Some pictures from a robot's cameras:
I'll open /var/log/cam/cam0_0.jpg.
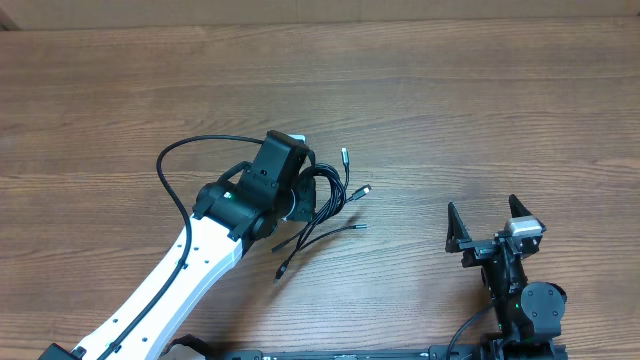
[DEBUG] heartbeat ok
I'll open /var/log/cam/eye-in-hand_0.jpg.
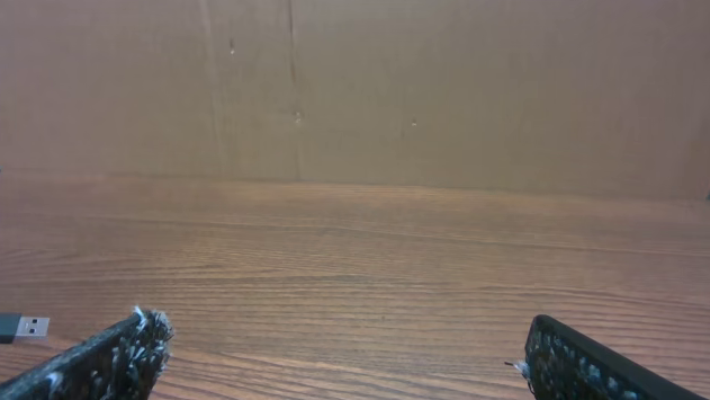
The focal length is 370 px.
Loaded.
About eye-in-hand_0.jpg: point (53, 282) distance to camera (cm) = 40.0
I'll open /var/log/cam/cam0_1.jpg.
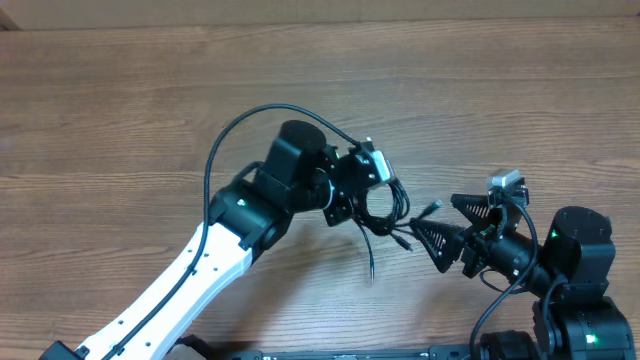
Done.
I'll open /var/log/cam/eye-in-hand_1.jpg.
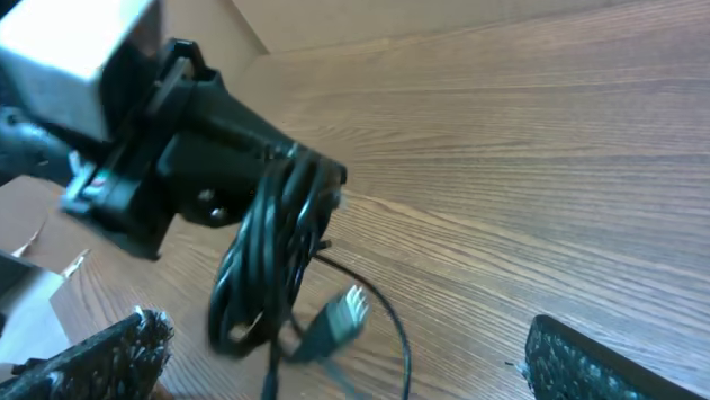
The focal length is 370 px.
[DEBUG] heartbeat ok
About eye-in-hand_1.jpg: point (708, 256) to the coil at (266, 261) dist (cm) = 35.1
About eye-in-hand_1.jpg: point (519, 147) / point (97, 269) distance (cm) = 85.5
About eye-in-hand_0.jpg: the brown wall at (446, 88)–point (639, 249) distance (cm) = 33.3
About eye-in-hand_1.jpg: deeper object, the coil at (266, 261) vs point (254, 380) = point (254, 380)
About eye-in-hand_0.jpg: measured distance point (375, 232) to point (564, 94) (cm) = 35.3
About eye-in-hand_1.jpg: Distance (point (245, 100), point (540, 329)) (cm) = 93.6
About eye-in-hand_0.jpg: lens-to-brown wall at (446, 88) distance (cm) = 56.0
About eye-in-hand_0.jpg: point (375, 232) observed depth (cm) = 49.3
